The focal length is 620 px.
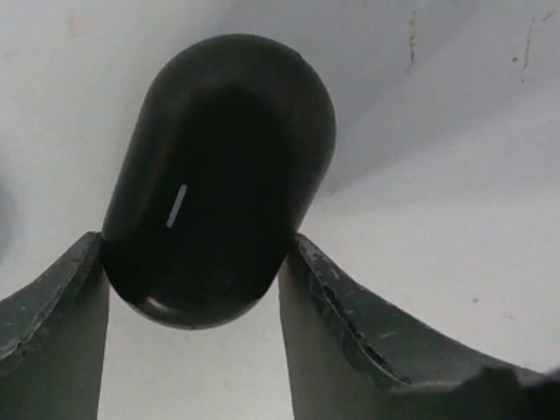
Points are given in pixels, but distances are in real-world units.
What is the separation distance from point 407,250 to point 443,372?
10.2 cm

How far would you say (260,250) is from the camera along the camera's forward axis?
128mm

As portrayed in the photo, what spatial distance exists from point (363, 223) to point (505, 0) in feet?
0.208

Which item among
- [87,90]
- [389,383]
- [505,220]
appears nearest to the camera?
[389,383]

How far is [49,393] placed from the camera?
0.272ft

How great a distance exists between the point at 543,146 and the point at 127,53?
0.108m

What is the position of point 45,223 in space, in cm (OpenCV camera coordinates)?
(-6.0, 0.4, 15.1)

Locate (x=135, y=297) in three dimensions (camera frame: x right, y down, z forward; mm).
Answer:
(-31, 19, 129)

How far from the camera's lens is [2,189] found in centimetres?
14.5

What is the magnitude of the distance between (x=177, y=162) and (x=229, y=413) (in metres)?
0.099

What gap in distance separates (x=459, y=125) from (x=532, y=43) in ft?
0.082

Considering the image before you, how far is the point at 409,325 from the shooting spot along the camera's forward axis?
0.311 ft

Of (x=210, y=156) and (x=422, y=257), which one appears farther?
(x=422, y=257)

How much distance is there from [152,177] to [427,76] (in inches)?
2.90

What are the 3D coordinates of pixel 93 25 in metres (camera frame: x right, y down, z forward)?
(-0.042, -0.042, 0.133)

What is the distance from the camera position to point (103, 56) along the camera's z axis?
136 mm

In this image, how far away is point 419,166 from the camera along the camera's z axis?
0.533 ft

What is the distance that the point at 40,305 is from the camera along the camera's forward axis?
0.093m

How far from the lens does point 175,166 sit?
118 millimetres

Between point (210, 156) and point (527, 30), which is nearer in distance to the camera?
point (210, 156)

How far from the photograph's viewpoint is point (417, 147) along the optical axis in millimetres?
160

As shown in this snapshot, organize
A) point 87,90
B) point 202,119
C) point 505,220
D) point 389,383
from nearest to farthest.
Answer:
point 389,383
point 202,119
point 87,90
point 505,220

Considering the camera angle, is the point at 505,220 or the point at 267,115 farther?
the point at 505,220
